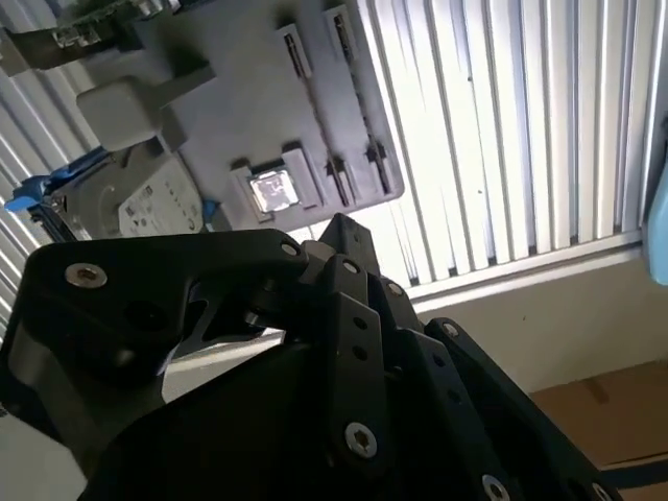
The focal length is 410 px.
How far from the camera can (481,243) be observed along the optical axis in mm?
399

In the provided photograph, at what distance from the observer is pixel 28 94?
1.068ft

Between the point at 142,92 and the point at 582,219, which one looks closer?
the point at 142,92

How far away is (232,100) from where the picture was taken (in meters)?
0.322

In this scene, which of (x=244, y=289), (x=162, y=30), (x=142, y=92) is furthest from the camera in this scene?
(x=162, y=30)

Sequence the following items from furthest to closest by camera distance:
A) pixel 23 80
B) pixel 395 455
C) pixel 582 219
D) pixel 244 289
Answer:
pixel 582 219, pixel 23 80, pixel 244 289, pixel 395 455

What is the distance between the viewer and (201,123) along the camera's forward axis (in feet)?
1.084

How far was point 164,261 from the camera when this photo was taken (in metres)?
0.084

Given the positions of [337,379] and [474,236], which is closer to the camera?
[337,379]

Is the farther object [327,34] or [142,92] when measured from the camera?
[327,34]

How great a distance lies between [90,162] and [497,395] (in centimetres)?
24.3

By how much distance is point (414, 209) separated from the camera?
380mm

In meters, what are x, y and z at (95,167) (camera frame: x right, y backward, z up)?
(-0.139, -0.240, 0.048)

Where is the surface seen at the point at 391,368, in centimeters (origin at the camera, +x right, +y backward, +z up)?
(1.4, -9.6, -2.8)

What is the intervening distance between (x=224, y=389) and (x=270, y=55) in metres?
0.291

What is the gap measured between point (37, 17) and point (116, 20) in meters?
0.076

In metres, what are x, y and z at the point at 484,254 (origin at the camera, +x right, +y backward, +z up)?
(0.149, -0.406, -0.004)

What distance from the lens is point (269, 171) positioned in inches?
13.46

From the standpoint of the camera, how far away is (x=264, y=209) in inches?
14.11

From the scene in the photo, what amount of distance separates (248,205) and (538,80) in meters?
0.255

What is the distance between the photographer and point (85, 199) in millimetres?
226

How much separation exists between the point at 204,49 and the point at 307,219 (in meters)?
0.158

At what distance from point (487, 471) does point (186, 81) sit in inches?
10.43
